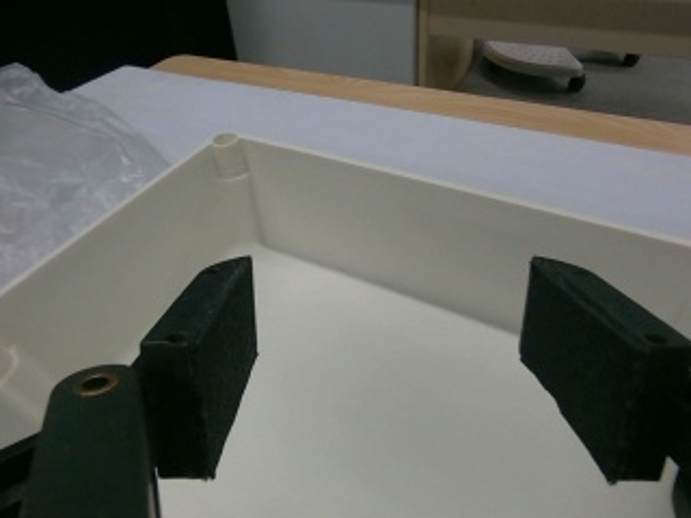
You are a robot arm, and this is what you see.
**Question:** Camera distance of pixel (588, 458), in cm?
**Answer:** 21.0 centimeters

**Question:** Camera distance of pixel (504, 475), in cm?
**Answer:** 20.8 centimeters

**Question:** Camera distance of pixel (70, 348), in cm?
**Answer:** 24.1 centimeters

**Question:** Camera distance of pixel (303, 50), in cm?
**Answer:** 159.2 centimeters

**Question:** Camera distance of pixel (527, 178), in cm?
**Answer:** 36.8 centimeters

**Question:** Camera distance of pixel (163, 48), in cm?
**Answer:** 137.5 centimeters

